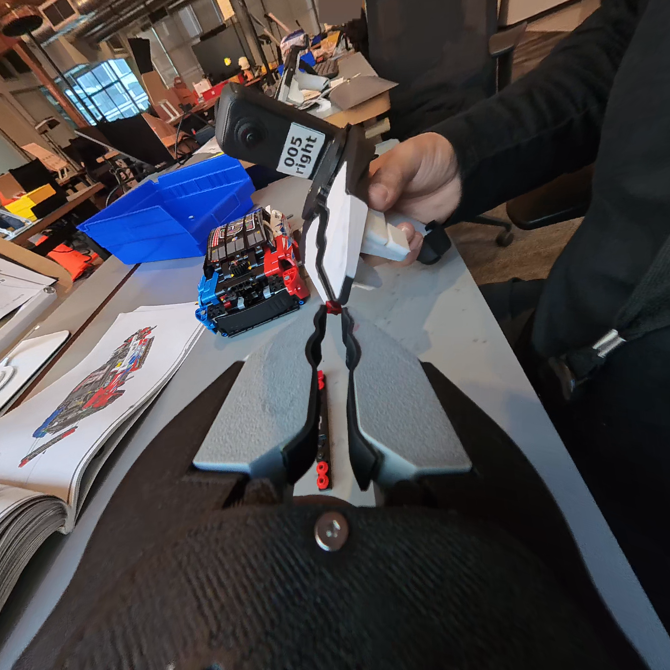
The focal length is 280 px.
closer to camera (the spot at <5, 117> vs the spot at <261, 395>): the spot at <261, 395>
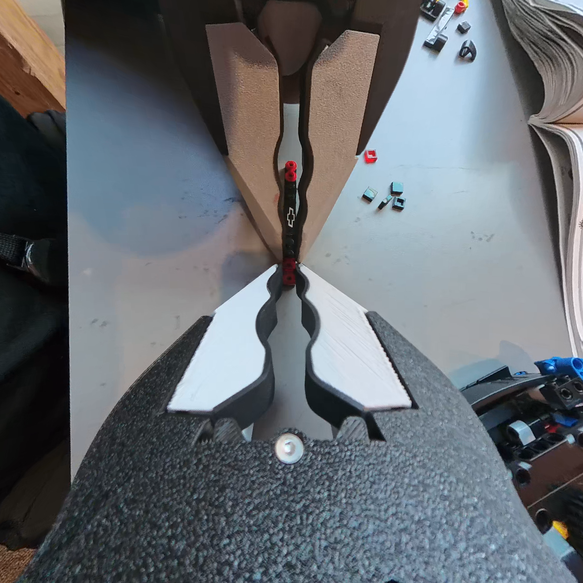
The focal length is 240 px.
closer to camera (the spot at <409, 245> vs the spot at <141, 525>): the spot at <141, 525>
